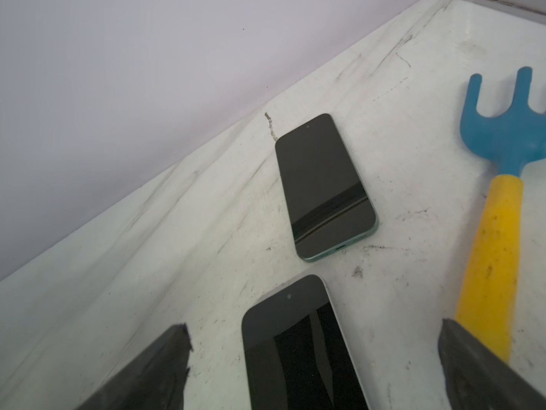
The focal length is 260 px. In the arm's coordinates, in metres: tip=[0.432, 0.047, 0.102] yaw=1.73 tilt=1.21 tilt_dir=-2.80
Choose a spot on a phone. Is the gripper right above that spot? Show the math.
Phone: pixel (333, 218)
Spot straight below the gripper: (374, 371)
Gap right in the picture ≈ -0.016 m
Gap up in the picture ≈ 0.100 m
Picture right, in the arm's axes = (cos(yaw), sin(yaw)) = (cos(1.73), sin(1.73)) = (-0.159, 0.987)
Picture up, in the arm's axes = (-sin(yaw), cos(yaw)) = (-0.987, -0.159)
Move = gap right * picture right + gap up * picture up = -0.016 * (-0.159, 0.987) + 0.100 * (-0.987, -0.159) = (-0.096, -0.032) m
Goal = tip + move = (0.432, 0.047) + (-0.096, -0.032) = (0.336, 0.015) m
Length of the move = sqrt((-0.096)^2 + (-0.032)^2) = 0.101 m
Lined up (within 0.02 m)? 0.101 >= 0.02, so no
